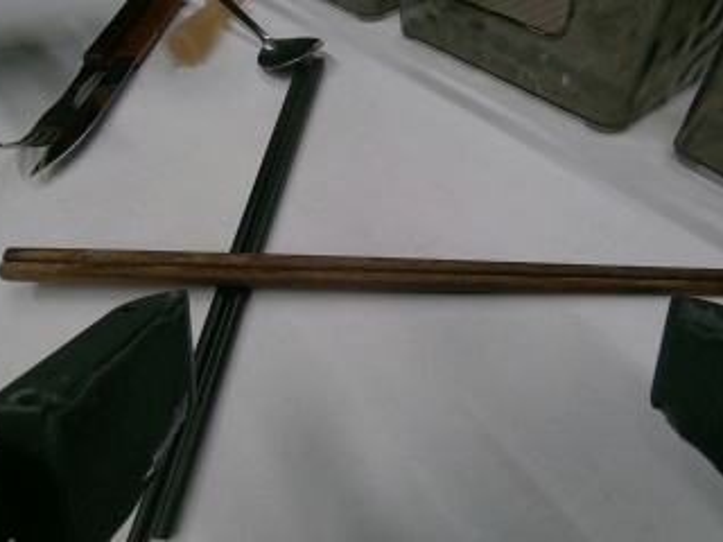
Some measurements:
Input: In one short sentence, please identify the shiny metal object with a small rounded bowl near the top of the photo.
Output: It is a spoon.
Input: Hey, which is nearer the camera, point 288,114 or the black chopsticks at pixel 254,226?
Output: the black chopsticks at pixel 254,226
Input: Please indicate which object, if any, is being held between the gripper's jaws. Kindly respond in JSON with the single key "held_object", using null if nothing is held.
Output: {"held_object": null}
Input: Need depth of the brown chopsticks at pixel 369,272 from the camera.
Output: around 16.8 centimeters
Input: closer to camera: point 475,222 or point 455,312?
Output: point 455,312
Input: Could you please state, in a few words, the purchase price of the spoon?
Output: Cannot be determined from the photo.
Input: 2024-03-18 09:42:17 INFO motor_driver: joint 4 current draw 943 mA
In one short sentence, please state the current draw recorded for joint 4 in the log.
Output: The recorded current draw for joint 4 is 943 mA.
